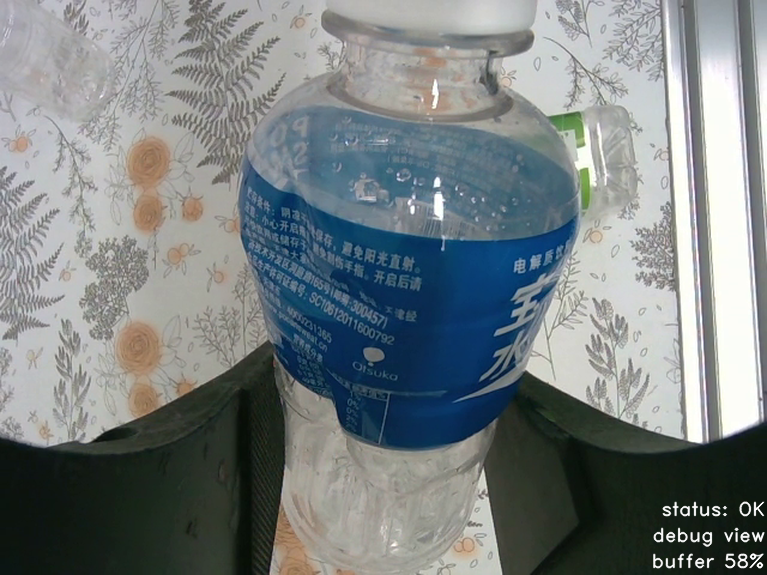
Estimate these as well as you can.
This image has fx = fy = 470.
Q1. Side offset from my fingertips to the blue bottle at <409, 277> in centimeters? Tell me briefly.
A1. It comes to 0.4 cm to the right.

